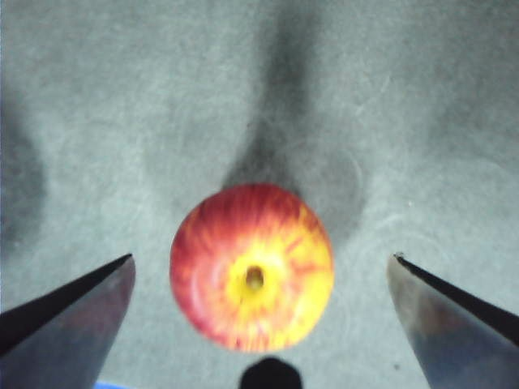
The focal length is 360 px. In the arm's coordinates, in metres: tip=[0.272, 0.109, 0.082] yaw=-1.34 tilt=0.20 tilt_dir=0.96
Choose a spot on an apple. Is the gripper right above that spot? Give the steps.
Apple: at (252, 266)
Where the gripper would land: (269, 251)
Gap right in the picture ≈ -0.007 m
Gap up in the picture ≈ -0.008 m
Picture right, in the arm's axes = (cos(yaw), sin(yaw)) = (cos(-1.34), sin(-1.34)) = (0.229, -0.973)
Picture up, in the arm's axes = (-sin(yaw), cos(yaw)) = (0.973, 0.229)
Move = gap right · picture right + gap up · picture up = -0.007 · (0.229, -0.973) + (-0.008) · (0.973, 0.229) = (-0.009, 0.005) m
New position = tip + move = (0.272, 0.109) + (-0.009, 0.005) = (0.263, 0.114) m
Distance to move = √((-0.009)² + 0.005²) = 0.010 m
Lined up (within 0.02 m)? 0.010 < 0.02, so yes
